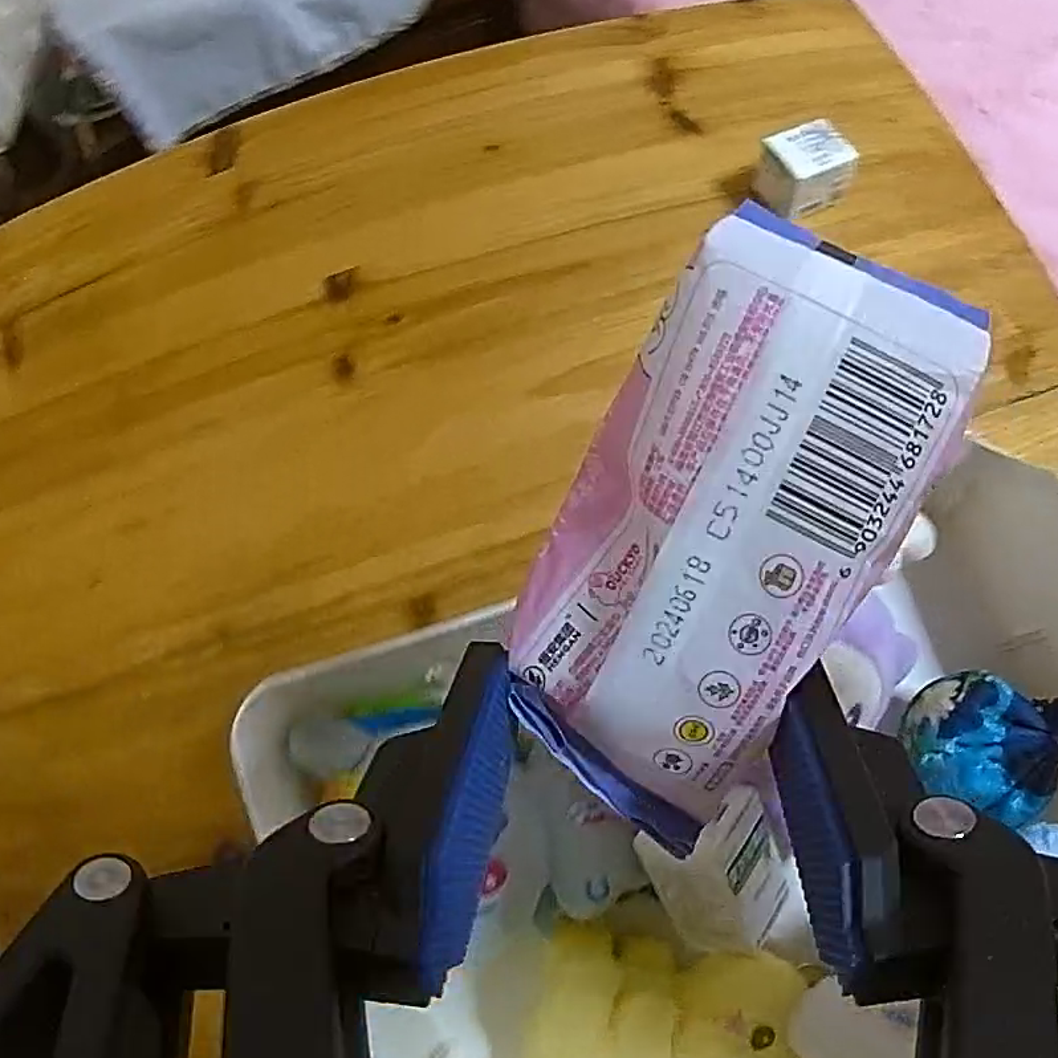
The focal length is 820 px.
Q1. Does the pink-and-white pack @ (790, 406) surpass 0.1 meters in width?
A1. no

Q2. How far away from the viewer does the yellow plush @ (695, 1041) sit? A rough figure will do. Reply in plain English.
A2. Relative to the camera, the yellow plush @ (695, 1041) sits at a depth of 23 centimeters.

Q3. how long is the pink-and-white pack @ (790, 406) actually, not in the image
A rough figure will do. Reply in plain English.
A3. At full length, the pink-and-white pack @ (790, 406) measures close to 7 centimeters.

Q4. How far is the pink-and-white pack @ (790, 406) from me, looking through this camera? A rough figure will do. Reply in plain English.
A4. The pink-and-white pack @ (790, 406) sits 10 centimeters from the camera.

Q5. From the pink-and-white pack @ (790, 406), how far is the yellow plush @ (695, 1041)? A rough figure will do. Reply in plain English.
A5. The vector from the pink-and-white pack @ (790, 406) to the yellow plush @ (695, 1041) has a length of 25 centimeters.

